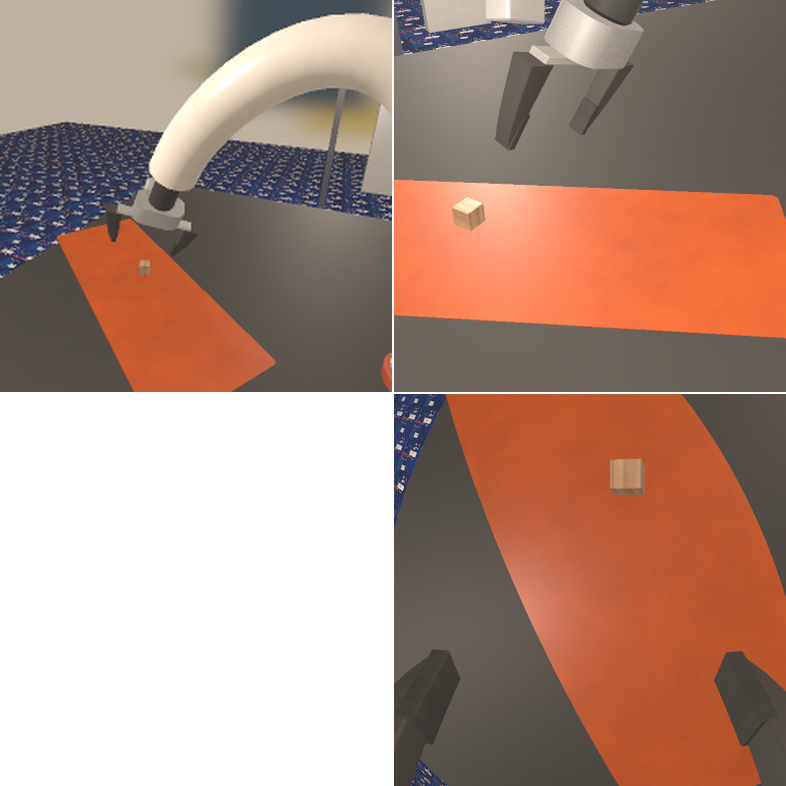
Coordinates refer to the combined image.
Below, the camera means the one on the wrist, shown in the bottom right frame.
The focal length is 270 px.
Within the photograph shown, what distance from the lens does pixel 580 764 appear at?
0.247 metres

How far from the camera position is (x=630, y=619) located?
0.684 feet

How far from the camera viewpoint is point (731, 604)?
0.599ft

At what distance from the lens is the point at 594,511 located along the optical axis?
8.06 inches

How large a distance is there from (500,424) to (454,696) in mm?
320

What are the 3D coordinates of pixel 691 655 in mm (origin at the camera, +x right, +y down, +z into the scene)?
(81, 53, 197)

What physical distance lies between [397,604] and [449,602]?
0.121 metres

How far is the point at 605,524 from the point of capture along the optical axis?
0.204 m

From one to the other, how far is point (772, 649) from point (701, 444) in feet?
0.561

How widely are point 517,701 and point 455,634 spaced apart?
0.101 metres

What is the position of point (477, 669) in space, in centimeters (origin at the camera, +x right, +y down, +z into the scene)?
(-12.5, 8.9, 26.9)

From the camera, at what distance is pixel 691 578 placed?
19.0 cm

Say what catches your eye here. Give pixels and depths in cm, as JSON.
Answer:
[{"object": "cube", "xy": [627, 477], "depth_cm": 17.2}]

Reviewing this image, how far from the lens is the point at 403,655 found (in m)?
0.318

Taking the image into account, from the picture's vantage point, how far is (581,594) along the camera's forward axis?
21.8 centimetres
